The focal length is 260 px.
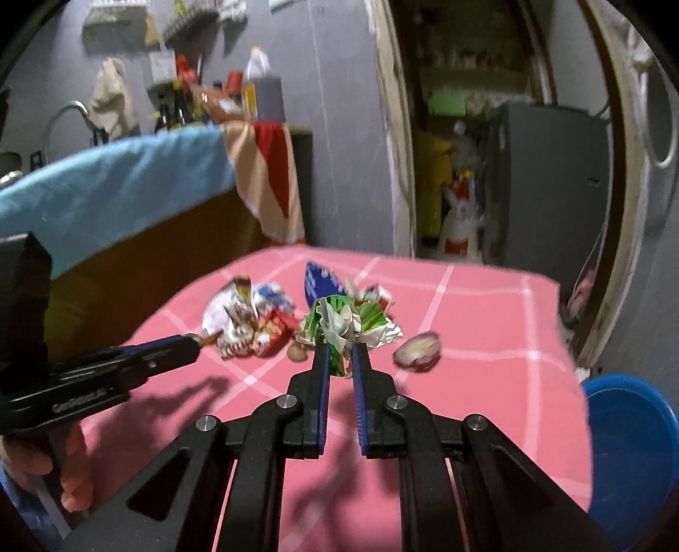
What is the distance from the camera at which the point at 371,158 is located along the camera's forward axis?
0.610 metres

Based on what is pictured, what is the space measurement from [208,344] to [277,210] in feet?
1.243

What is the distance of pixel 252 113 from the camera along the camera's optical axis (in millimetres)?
494

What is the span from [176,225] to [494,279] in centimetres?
45.1

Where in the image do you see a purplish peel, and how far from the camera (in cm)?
(418, 350), 19.2 cm

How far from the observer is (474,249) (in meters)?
1.432

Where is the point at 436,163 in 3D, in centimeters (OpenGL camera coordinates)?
(57.5, 69.4, -132.4)

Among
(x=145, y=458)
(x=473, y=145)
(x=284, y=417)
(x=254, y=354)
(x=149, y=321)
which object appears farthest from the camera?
(x=473, y=145)

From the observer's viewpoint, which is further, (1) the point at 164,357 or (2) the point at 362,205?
(2) the point at 362,205

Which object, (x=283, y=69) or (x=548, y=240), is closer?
(x=283, y=69)

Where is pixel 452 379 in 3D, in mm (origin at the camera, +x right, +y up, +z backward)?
(88, -73, -175)

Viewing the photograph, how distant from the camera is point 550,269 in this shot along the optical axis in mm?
811

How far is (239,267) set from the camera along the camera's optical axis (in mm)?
368

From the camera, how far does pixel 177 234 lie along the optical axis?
0.342 meters

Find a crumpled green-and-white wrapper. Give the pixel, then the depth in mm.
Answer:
(344, 325), 123 mm

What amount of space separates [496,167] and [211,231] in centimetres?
114.9

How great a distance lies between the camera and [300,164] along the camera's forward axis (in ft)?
2.267

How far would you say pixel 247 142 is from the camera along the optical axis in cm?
42.8

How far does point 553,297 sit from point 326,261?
12.81 inches
